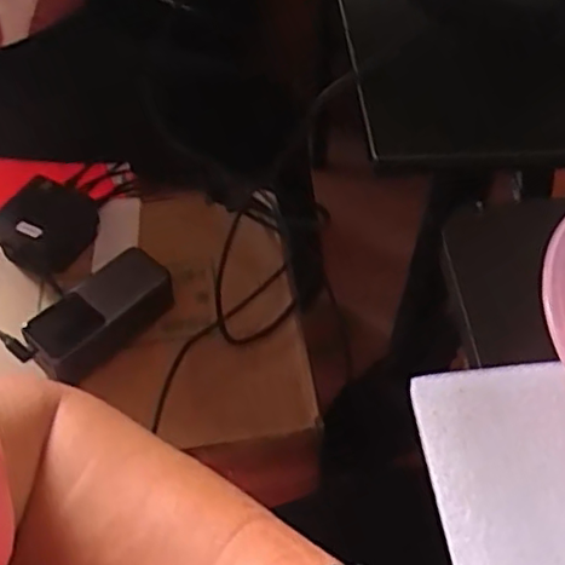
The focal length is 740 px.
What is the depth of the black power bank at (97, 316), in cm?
66.5
